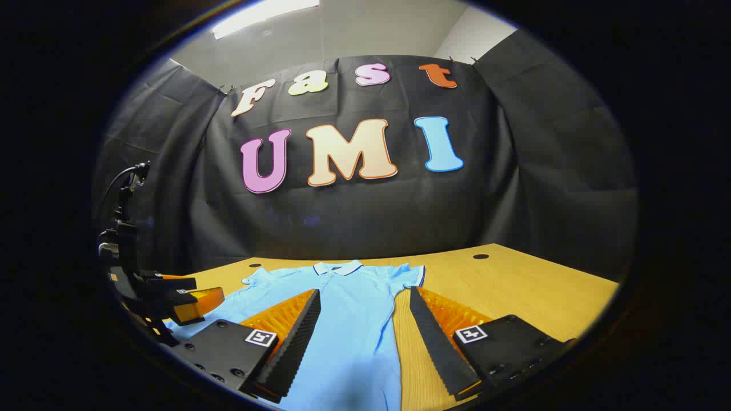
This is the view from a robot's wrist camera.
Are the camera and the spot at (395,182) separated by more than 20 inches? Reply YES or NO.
YES.
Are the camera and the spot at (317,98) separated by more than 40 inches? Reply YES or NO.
NO.
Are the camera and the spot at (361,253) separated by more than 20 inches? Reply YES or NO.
YES.
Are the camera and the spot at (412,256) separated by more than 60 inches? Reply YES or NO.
NO.
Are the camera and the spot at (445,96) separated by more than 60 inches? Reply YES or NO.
NO.
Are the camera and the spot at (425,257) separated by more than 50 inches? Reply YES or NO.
NO.
